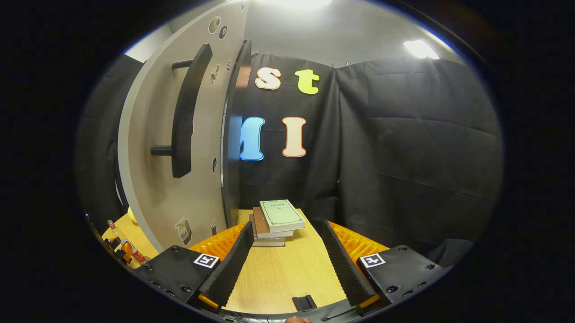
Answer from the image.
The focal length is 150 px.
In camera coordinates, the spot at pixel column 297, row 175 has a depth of 94.6 cm.
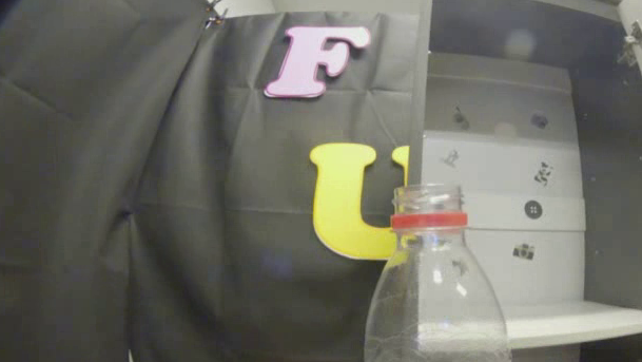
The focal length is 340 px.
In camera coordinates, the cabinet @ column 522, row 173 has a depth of 57.9 cm.
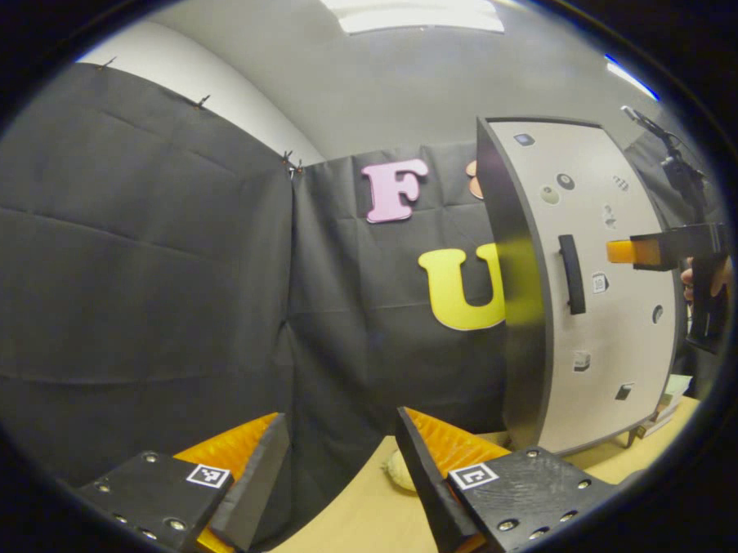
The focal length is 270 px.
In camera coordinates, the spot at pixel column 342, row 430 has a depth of 80.9 cm.
